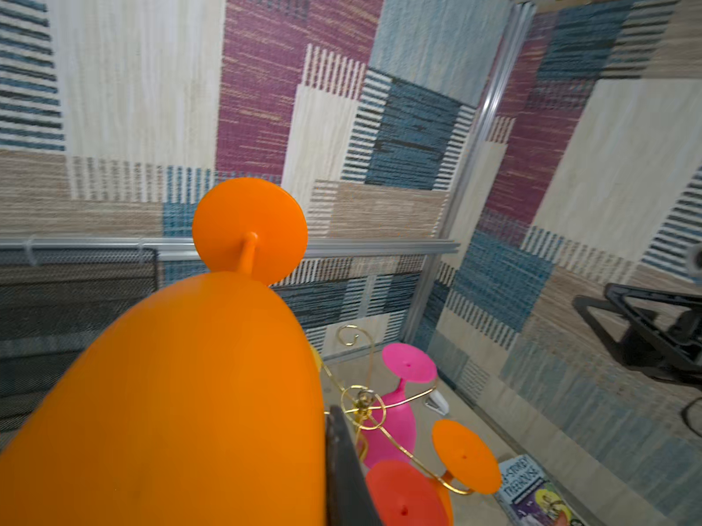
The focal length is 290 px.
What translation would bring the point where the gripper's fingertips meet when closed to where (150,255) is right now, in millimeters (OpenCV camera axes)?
(-313, -59, 348)

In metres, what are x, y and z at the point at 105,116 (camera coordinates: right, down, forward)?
(-0.347, -0.193, 0.377)

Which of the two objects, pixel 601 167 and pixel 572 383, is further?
pixel 572 383

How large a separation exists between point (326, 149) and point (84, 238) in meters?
0.44

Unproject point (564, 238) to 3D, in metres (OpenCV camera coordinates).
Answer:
(0.482, -0.055, 0.728)

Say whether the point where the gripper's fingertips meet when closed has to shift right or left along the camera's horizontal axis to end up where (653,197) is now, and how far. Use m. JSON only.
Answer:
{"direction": "right", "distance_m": 0.573}

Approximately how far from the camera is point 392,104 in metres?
0.65

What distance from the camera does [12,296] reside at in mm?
369

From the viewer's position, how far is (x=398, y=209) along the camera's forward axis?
2.690 ft

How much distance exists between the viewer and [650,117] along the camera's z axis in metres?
0.61

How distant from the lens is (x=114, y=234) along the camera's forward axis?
450 millimetres

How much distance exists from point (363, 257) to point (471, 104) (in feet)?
1.54

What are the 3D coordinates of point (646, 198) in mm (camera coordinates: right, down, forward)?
(557, -116, 620)

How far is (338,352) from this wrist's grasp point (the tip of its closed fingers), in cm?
87.9

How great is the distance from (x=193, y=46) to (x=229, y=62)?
5.2 cm

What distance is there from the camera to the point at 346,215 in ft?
2.37

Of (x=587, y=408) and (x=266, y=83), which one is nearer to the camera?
(x=266, y=83)

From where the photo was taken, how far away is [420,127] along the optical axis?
2.393ft

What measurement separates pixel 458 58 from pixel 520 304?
0.59 metres

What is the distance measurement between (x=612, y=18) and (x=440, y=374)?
36.42 inches

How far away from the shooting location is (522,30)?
2.470 ft

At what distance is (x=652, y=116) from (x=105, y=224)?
0.99 meters

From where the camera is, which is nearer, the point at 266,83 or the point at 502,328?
the point at 266,83

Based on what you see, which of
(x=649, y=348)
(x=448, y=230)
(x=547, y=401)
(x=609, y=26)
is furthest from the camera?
(x=448, y=230)

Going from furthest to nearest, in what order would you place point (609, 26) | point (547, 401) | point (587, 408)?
point (547, 401), point (587, 408), point (609, 26)

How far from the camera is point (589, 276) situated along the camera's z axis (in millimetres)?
699

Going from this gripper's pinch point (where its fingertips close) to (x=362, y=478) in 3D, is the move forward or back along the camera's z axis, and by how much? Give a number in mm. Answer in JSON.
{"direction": "back", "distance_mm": 26}
